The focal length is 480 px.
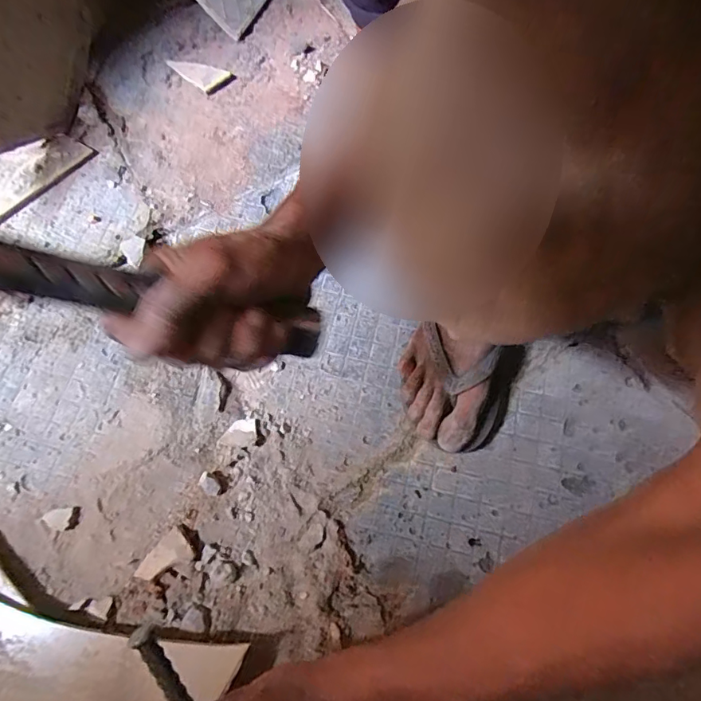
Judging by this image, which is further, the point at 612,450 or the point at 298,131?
the point at 298,131

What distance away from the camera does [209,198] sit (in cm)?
63.8

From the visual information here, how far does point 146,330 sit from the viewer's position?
259 mm

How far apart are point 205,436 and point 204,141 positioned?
0.419 m

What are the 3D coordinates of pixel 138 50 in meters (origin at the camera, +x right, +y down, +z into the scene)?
(-0.332, -0.469, 0.744)

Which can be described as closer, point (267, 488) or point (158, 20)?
point (267, 488)

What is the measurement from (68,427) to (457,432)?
428mm

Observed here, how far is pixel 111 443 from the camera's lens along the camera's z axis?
526mm

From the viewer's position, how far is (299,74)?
710 mm

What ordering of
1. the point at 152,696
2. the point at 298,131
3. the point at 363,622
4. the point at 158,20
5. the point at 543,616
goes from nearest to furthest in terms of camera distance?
the point at 543,616
the point at 152,696
the point at 363,622
the point at 298,131
the point at 158,20

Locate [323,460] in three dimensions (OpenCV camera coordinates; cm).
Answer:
(-3.0, 12.0, 51.5)

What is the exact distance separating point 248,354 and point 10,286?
0.403ft

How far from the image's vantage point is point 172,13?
769 mm

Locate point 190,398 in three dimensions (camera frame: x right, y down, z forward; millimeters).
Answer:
(-184, 56, 549)

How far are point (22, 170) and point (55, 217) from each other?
84 mm

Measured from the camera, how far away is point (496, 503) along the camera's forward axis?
0.494 metres

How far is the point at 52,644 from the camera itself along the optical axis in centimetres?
42.2

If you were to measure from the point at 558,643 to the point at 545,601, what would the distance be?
0.019 meters

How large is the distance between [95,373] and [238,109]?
42.7 cm

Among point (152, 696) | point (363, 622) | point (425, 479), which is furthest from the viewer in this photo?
point (425, 479)

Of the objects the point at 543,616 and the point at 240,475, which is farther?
the point at 240,475

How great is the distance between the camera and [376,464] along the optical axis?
513mm

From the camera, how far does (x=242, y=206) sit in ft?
2.080
